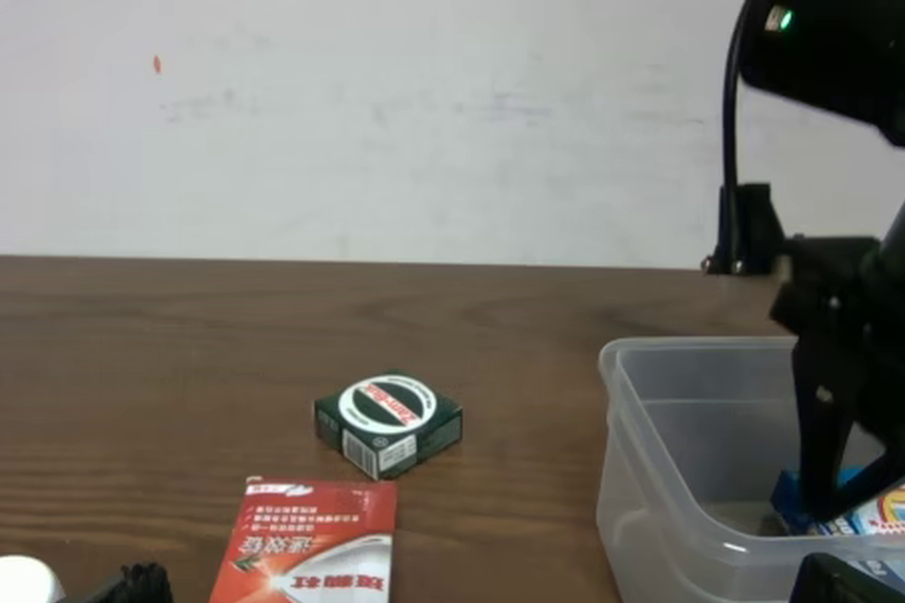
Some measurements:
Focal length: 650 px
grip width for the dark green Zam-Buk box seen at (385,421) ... 0.068 m
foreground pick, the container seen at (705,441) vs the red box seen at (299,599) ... the red box
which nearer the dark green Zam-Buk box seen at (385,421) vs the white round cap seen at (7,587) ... the white round cap
